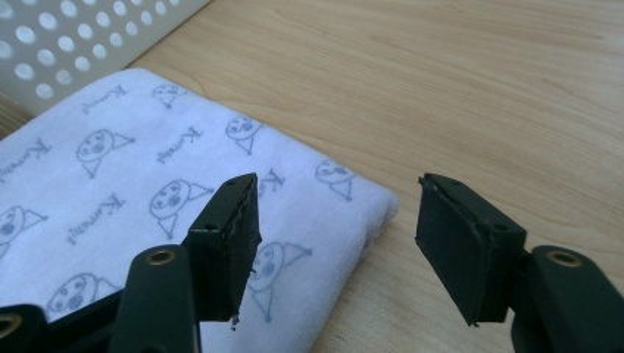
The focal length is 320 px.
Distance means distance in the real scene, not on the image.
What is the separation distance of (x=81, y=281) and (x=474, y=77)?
23.5 cm

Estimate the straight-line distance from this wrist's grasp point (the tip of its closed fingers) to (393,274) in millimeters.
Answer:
53

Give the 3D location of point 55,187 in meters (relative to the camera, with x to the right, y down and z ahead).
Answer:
(-0.123, 0.005, 0.153)

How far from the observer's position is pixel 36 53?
0.192 m

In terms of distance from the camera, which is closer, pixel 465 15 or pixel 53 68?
pixel 53 68

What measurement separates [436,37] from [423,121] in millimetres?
83

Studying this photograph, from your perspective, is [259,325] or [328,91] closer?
[259,325]

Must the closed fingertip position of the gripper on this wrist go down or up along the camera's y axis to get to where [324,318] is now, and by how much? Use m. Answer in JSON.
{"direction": "down", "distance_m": 0.041}

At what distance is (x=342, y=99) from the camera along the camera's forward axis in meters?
0.203

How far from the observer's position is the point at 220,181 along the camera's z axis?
147 mm

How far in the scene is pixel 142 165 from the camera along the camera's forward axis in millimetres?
157

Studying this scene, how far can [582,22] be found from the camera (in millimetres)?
221

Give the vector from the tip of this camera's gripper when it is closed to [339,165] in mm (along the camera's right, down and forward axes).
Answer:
(4, -14, 34)

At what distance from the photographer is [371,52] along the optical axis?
8.87 inches

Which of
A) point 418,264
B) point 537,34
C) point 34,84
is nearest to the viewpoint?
point 418,264

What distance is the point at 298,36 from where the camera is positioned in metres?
0.245

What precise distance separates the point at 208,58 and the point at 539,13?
0.246 metres

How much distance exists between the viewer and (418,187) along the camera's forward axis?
0.534ft

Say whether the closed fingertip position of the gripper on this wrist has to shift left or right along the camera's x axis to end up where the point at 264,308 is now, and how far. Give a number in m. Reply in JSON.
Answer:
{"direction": "left", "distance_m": 0.025}

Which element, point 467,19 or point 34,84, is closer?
point 34,84

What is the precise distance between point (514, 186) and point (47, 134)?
0.795 feet

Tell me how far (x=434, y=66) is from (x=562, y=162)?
0.309 feet

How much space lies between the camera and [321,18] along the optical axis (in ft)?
0.838

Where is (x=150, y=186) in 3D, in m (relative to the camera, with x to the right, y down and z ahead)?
(-0.075, 0.004, 0.150)

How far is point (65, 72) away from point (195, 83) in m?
0.082

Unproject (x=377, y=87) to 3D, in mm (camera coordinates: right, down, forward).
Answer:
(43, -58, 206)

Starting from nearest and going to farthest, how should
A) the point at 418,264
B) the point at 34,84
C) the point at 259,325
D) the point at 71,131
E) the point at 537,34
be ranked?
the point at 259,325 → the point at 418,264 → the point at 71,131 → the point at 34,84 → the point at 537,34
